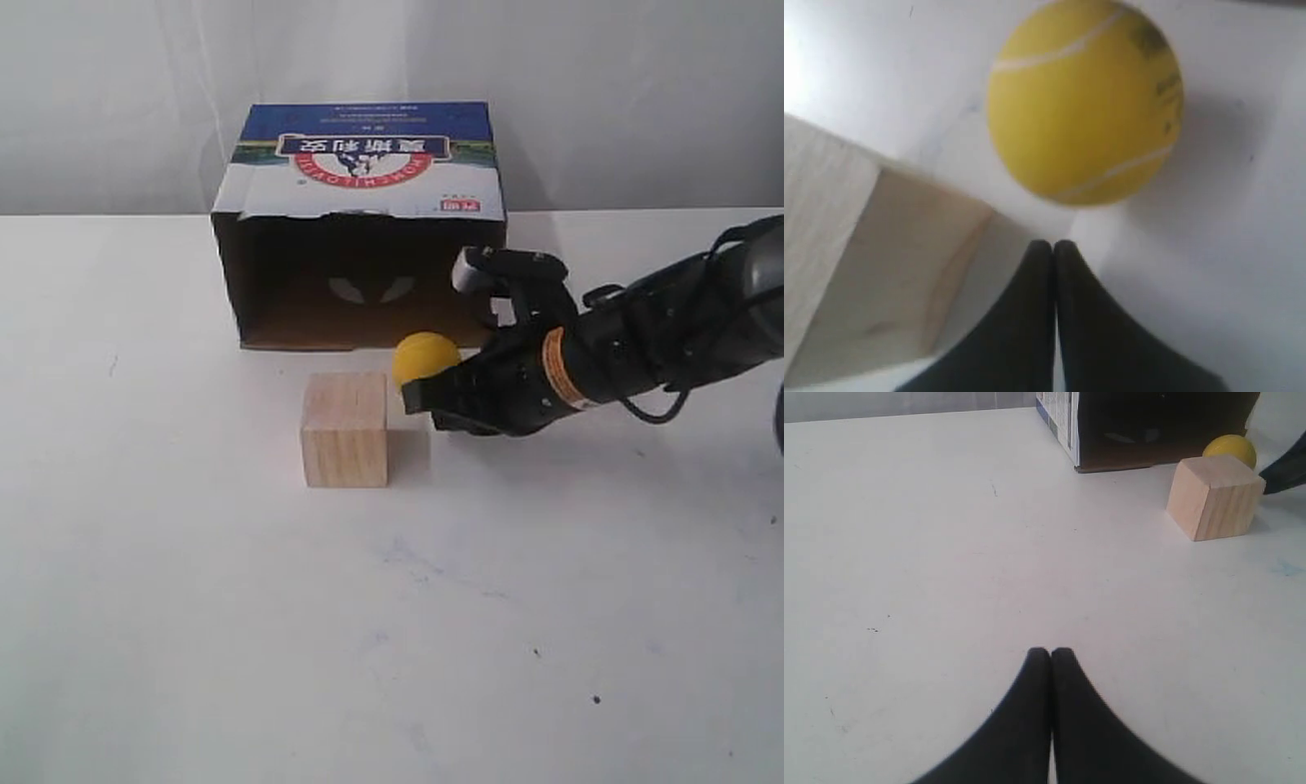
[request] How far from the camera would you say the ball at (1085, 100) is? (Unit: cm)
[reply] Depth: 9.2 centimeters.
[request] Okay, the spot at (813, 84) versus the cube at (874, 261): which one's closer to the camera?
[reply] The cube at (874, 261), by the look of it.
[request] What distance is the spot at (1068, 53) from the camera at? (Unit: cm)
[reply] Its depth is about 9.2 centimeters.
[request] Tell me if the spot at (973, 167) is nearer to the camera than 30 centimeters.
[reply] Yes
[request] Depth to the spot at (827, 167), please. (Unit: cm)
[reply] The spot at (827, 167) sits about 11.7 centimeters away.
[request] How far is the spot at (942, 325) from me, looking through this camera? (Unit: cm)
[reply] 15.7 centimeters, roughly.
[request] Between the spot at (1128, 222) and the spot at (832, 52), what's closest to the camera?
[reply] The nearer one is the spot at (1128, 222).
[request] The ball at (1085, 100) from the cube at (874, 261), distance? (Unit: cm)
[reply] Close to 7.4 centimeters.
